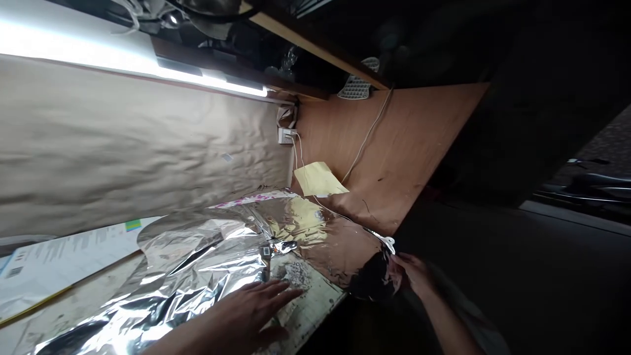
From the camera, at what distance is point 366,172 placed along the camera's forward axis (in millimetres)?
539

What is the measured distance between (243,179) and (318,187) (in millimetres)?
341

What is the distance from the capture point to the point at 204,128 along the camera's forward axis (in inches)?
19.41

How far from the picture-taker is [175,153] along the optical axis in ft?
1.521

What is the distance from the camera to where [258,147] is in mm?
654

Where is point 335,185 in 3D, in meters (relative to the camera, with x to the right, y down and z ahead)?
(0.101, 0.039, 0.586)

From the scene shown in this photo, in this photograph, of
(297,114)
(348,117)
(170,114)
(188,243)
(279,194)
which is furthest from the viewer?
(279,194)

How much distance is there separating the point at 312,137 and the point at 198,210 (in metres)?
0.622

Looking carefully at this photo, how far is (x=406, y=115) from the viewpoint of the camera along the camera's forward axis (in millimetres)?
413

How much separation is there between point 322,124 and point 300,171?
28.2 cm

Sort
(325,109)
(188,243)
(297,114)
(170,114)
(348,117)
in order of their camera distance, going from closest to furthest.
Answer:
(170,114) → (188,243) → (348,117) → (325,109) → (297,114)

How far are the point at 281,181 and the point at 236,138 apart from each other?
379mm

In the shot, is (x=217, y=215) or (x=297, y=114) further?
(x=297, y=114)

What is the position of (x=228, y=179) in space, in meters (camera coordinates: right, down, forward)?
(-0.330, 0.014, 0.640)

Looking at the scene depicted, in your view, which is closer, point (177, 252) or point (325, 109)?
point (177, 252)

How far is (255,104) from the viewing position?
22.35 inches

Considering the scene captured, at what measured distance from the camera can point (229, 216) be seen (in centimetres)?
59.2

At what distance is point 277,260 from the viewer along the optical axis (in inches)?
16.65

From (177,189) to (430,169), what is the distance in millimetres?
789

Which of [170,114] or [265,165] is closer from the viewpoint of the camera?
[170,114]

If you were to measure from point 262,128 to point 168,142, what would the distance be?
31.3 cm

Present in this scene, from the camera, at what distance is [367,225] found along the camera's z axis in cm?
60.3

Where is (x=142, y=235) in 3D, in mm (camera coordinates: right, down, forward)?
(-490, 229, 454)
